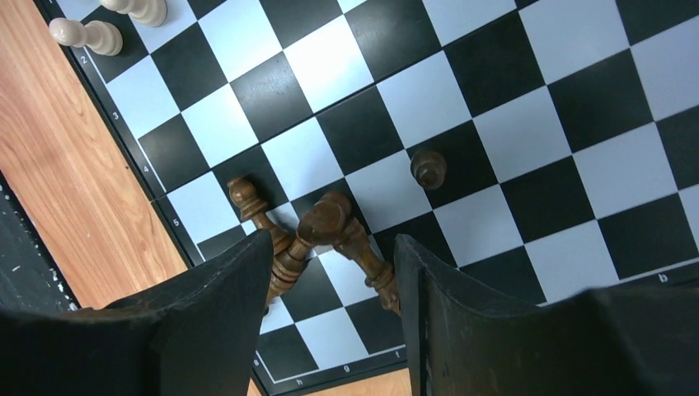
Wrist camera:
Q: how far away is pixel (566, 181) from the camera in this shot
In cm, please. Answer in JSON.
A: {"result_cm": 15.3}
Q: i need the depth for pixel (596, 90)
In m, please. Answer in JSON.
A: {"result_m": 0.142}
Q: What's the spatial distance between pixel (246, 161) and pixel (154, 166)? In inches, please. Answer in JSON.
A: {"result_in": 2.1}
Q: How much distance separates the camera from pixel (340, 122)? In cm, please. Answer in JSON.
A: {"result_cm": 16.5}
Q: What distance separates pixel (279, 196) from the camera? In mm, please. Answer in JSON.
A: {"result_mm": 180}
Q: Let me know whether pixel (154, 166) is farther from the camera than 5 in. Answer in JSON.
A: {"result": true}
